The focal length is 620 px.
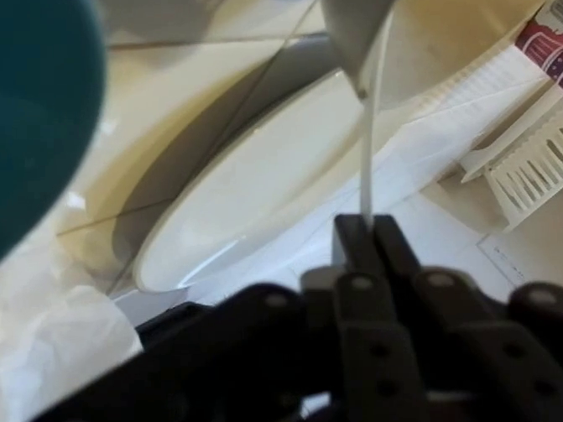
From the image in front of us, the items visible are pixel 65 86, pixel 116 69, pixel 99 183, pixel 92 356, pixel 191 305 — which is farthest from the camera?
pixel 191 305

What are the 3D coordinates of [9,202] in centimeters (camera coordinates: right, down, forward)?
(-4.6, -0.1, 10.2)

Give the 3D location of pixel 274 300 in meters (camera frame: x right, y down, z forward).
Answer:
(-0.001, 0.017, 0.119)

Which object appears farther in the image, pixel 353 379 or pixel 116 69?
pixel 116 69

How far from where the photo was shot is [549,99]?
3.126 feet

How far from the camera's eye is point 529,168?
3.528ft

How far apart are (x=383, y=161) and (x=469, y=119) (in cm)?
20.5

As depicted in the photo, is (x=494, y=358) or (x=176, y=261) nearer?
(x=494, y=358)

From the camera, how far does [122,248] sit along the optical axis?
1.112ft

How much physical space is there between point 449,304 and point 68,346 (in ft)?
0.782

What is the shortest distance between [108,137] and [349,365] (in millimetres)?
164

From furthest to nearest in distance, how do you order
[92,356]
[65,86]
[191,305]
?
[191,305] → [92,356] → [65,86]

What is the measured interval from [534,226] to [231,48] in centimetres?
108.8

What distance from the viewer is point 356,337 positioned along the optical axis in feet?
0.337

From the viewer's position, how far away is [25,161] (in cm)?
9.8

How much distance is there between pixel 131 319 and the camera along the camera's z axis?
19.21 inches

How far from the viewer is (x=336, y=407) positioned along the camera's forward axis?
95 millimetres

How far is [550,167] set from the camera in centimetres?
104.4

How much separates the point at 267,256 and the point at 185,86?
40.3 cm

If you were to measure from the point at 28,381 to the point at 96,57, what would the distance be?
254mm

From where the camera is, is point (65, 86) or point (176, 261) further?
point (176, 261)

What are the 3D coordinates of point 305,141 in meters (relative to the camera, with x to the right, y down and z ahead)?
(0.014, -0.042, 0.365)

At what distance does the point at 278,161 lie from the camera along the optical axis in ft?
1.196
